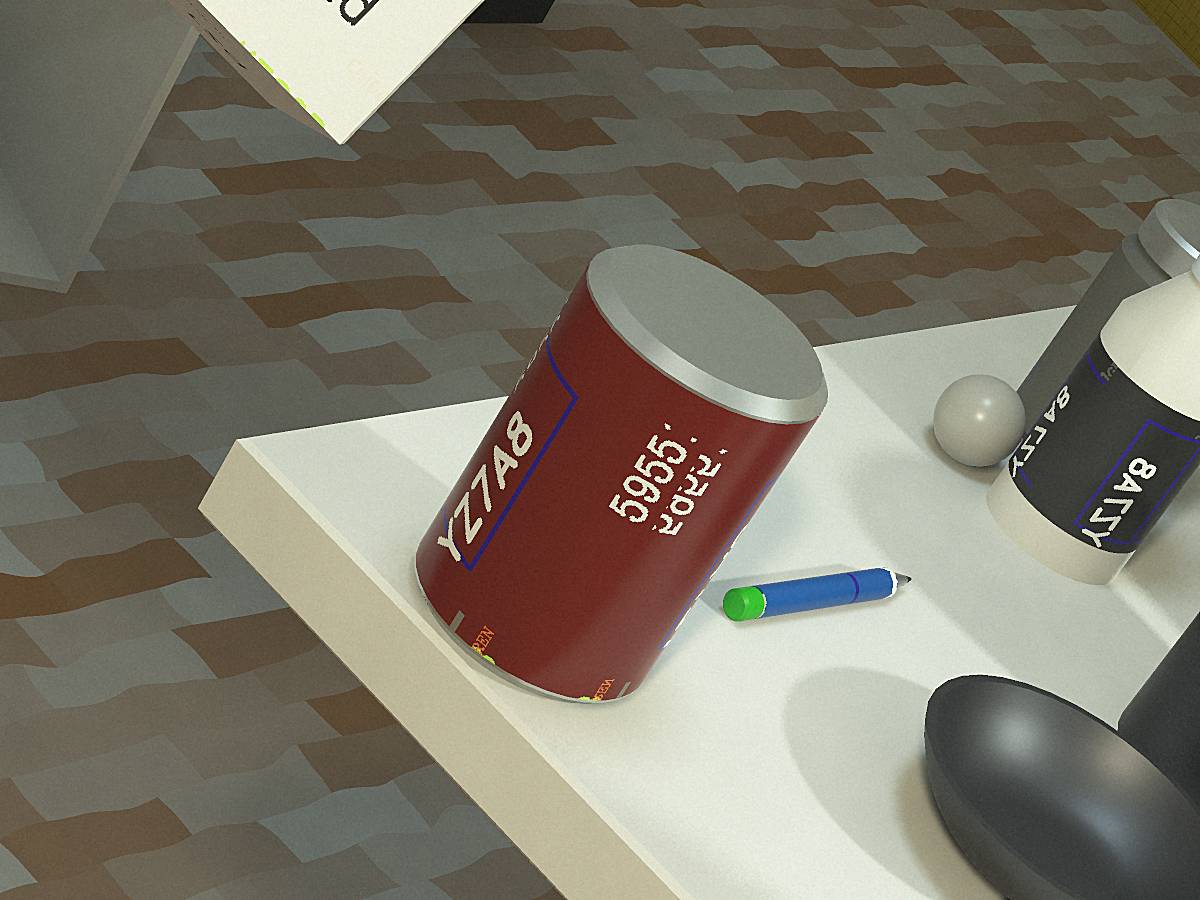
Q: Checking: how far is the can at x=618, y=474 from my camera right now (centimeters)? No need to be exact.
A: Along the camera's viewing axis, the can at x=618, y=474 is 81 centimetres out.
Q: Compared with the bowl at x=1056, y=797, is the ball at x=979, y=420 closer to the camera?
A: no
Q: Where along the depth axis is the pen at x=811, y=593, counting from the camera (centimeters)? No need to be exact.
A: The pen at x=811, y=593 sits 96 centimetres from the camera.
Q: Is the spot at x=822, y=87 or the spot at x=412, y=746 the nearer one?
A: In the depth comparison of the spot at x=822, y=87 and the spot at x=412, y=746, the closer one is the spot at x=412, y=746.
